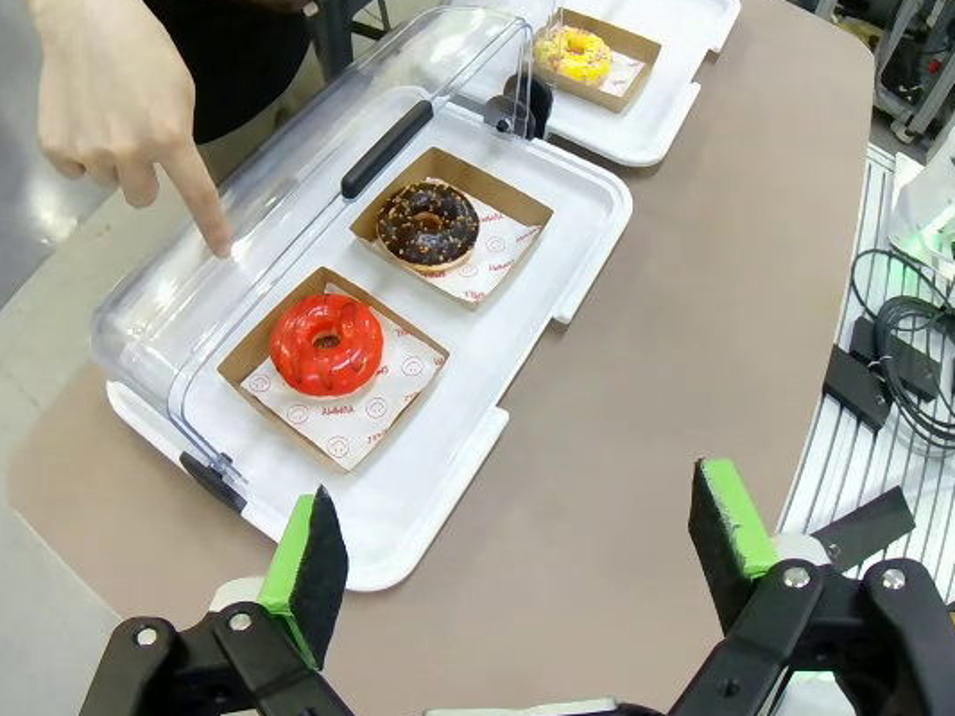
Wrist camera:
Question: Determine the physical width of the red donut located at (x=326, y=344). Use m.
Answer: Somewhere near 0.089 metres.

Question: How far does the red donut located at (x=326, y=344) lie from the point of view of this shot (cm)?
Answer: The depth is 52.7 centimetres.

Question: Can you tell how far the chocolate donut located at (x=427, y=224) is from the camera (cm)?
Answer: Roughly 58.3 centimetres.

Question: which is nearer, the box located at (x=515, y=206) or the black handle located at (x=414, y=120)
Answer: The black handle is nearer.

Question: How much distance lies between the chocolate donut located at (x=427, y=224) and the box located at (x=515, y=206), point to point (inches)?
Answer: My estimate is 3.6 inches.

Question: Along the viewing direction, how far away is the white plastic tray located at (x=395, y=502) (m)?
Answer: Somewhere near 0.476 metres.

